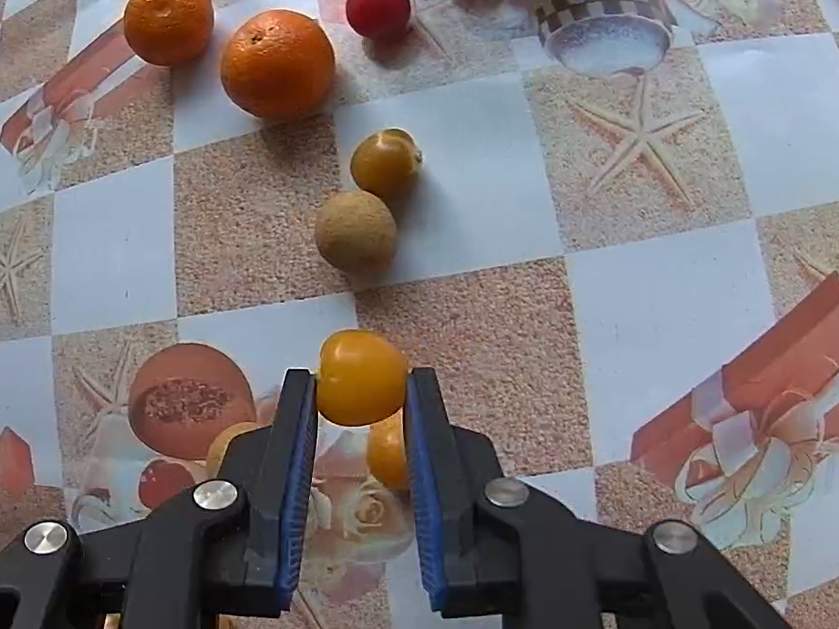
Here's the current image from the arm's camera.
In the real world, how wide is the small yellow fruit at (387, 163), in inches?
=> 0.8 in
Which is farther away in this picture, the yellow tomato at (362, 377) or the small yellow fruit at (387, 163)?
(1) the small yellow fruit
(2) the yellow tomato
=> (1)
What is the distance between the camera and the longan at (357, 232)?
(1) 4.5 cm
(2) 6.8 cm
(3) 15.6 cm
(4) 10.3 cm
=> (3)
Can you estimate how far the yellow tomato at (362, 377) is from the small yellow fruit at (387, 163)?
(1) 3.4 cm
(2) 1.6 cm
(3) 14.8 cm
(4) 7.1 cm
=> (4)
